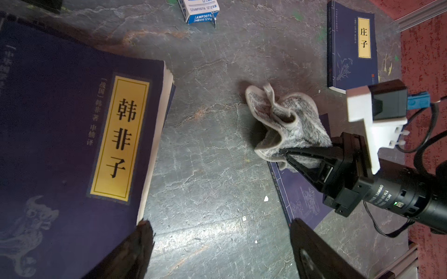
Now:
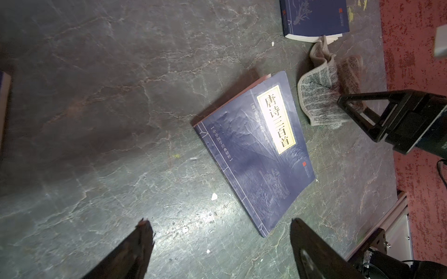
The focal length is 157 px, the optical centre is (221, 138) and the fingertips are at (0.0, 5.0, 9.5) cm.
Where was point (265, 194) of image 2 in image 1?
[302, 207]
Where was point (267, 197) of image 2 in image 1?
[303, 210]
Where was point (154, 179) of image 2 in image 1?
[232, 174]
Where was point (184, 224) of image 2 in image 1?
[244, 214]
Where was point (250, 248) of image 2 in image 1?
[284, 250]
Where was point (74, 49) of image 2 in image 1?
[206, 77]
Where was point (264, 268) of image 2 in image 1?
[292, 273]
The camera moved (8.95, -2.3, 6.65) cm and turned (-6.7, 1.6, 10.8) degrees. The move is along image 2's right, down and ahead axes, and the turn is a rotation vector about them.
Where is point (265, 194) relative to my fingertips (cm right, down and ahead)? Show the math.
Match in image 1: (302, 207)
Lens distortion: small
With the camera's turn undone = (302, 207) rotated by (6.7, -1.6, -10.8) degrees = (303, 171)
Parallax in x = 303 - 265 = 38 px
Pixels from centre = 303 - 221 = 82 px
Depth = (focal length * move right - pixels from centre * move ahead) / parallax = (157 * 8.95 - 82 * 6.65) / 38 = (1405.15 - 545.3) / 38 = 859.85 / 38 = 22.6 cm
Right of the camera ≈ 6.3 cm
Down from the camera ≈ 7.5 cm
From the fingertips = (right, down, depth) - fingertips = (6.3, 7.5, 22.6) - (0.0, 5.0, 9.5) = (6.3, 2.5, 13.1) cm
Would closing now pinch that exact spot? no
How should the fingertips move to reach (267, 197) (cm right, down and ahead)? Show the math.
Match in image 1: (303, 210)
Lens distortion: small
With the camera's turn undone = (303, 210) rotated by (6.7, -1.6, -10.8) degrees = (304, 173)
Parallax in x = 304 - 267 = 37 px
Pixels from centre = 304 - 221 = 83 px
Depth = (focal length * move right - pixels from centre * move ahead) / parallax = (157 * 8.95 - 83 * 6.65) / 37 = (1405.15 - 551.95) / 37 = 853.2 / 37 = 23.1 cm
Right of the camera ≈ 6.8 cm
Down from the camera ≈ 8.2 cm
From the fingertips = (right, down, depth) - fingertips = (6.8, 8.2, 23.1) - (0.0, 5.0, 9.5) = (6.8, 3.2, 13.6) cm
Would closing now pinch that exact spot? no
